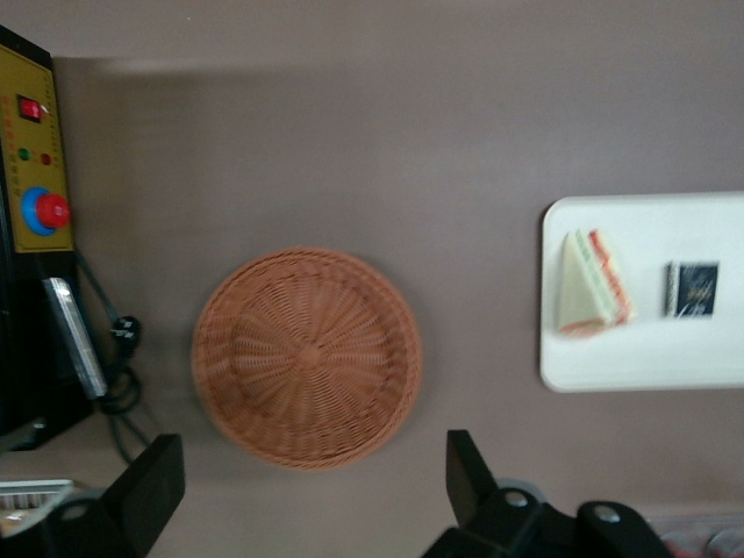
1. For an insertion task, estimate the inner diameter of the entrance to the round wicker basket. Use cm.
27
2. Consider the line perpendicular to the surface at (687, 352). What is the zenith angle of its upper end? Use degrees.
0
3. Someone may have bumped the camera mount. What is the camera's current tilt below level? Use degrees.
84
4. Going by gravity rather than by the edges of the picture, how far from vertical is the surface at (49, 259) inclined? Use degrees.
1
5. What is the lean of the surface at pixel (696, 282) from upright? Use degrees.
80
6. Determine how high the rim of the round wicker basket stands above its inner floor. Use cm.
4
